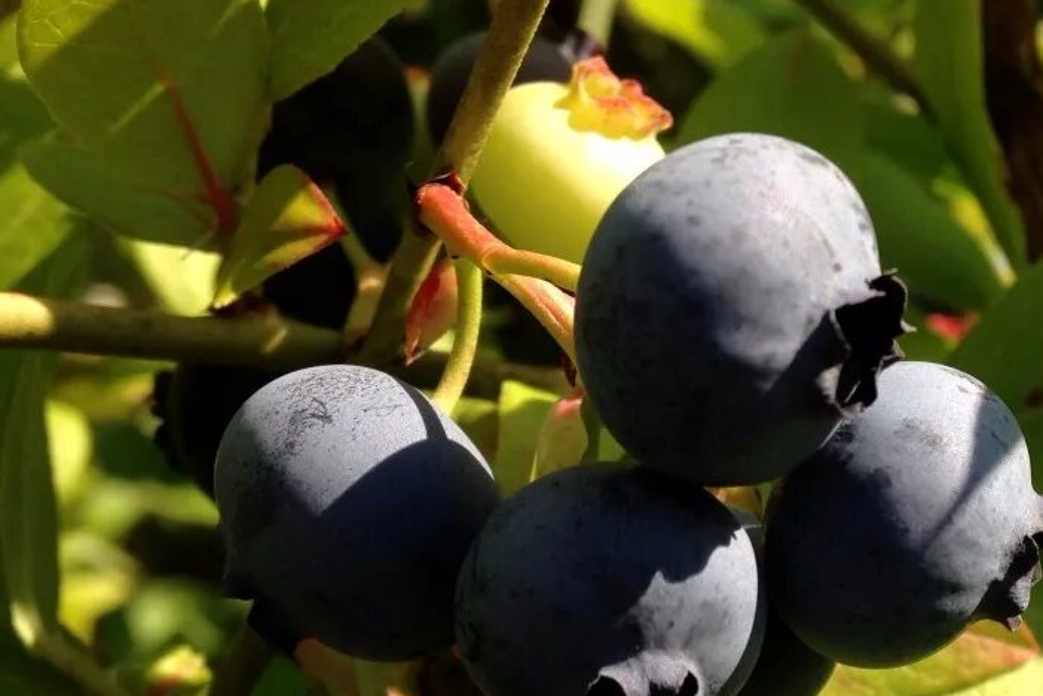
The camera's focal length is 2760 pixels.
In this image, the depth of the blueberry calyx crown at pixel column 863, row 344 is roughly 4.4 inches.
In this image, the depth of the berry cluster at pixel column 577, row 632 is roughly 4.5 inches.
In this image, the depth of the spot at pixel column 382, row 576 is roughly 4.7 inches.
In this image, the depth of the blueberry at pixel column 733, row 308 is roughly 4.3 inches.
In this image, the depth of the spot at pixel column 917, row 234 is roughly 7.1 inches.
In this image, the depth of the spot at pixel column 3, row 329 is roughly 5.1 inches.
